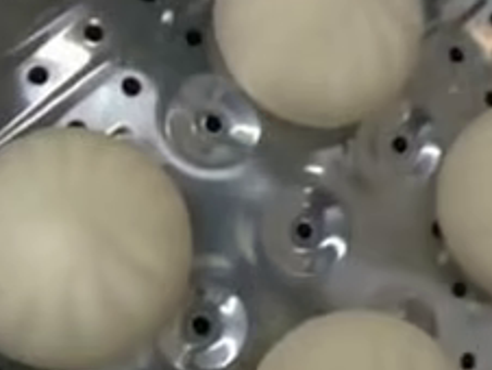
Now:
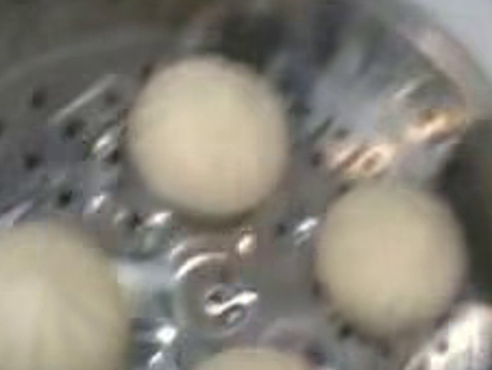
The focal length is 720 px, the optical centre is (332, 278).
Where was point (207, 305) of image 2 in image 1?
[294, 241]
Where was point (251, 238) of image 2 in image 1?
[359, 155]
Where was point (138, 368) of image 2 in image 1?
[202, 311]
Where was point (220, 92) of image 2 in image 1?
out of view
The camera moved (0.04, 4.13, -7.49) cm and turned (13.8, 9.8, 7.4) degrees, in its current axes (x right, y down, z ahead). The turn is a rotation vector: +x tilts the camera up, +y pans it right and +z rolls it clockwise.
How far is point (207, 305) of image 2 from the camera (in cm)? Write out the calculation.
Same point in image 1: (294, 241)
Lens distortion: small
With the camera's turn undone = (294, 241) rotated by (-13.8, -9.8, -7.4) degrees = (173, 431)
Shift in y = 431 − 305 = 126 px
Pixels from centre = 431 − 278 = 153 px
Depth = (focal length × move down − pixels from centre × move ahead) ÷ shift = (720 × 4.13 − 153 × (-7.49)) ÷ 126 = (2973.6 − (-1145.97)) ÷ 126 = 4119.57 ÷ 126 = 32.7 cm
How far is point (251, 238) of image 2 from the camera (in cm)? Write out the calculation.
Same point in image 1: (359, 155)
Lens distortion: small
With the camera's turn undone = (359, 155) rotated by (-13.8, -9.8, -7.4) degrees = (231, 335)
Shift in y = 335 − 238 = 97 px
Pixels from centre = 335 − 278 = 57 px
Depth = (focal length × move down − pixels from centre × move ahead) ÷ shift = (720 × 4.13 − 57 × (-7.49)) ÷ 97 = (2973.6 − (-426.93)) ÷ 97 = 3400.53 ÷ 97 = 35.1 cm
